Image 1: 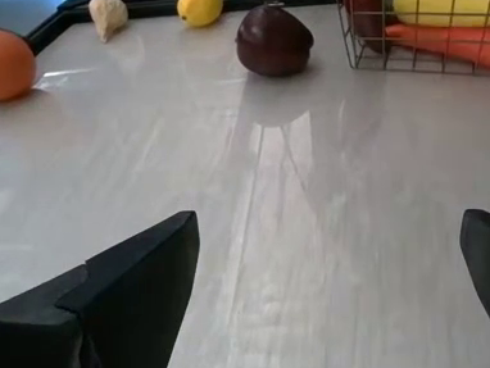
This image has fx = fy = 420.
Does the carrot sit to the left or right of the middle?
right

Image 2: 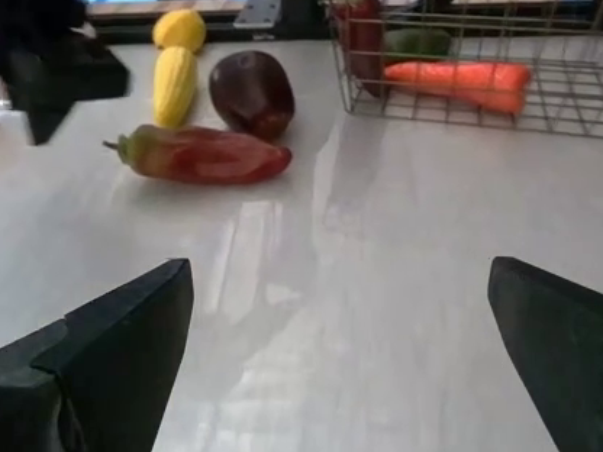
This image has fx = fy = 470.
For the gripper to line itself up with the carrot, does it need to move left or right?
right

